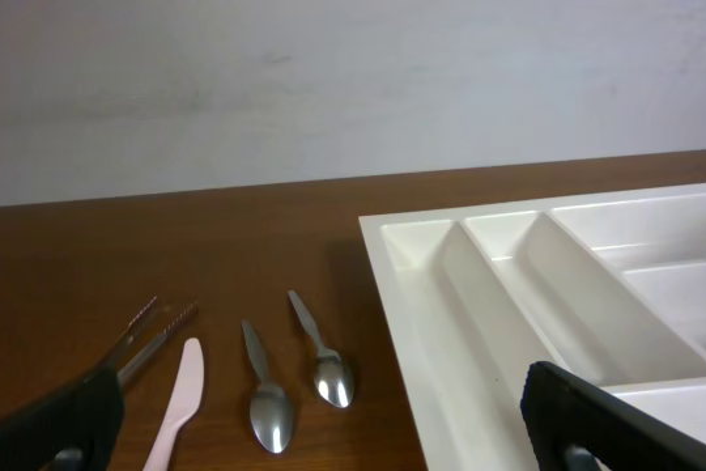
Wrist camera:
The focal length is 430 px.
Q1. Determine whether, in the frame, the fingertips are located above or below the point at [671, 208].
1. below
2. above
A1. 1

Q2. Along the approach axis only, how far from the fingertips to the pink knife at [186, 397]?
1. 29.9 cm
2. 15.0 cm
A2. 2

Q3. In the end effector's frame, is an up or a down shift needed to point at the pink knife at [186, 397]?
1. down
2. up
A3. 1

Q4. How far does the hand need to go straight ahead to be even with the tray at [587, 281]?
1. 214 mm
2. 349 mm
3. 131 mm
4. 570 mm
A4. 1

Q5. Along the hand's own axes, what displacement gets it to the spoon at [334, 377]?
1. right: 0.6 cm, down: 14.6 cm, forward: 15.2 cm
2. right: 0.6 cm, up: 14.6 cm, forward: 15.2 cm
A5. 1

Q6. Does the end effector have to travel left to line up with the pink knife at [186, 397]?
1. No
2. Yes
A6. 2

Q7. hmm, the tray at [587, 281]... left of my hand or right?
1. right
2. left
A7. 1

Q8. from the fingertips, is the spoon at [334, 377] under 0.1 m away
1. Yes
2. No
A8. 2

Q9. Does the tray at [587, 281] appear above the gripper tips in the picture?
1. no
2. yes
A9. 2

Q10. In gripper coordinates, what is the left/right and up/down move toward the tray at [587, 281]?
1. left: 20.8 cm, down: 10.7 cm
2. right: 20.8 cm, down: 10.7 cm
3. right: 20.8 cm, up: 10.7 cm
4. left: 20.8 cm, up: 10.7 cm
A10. 2

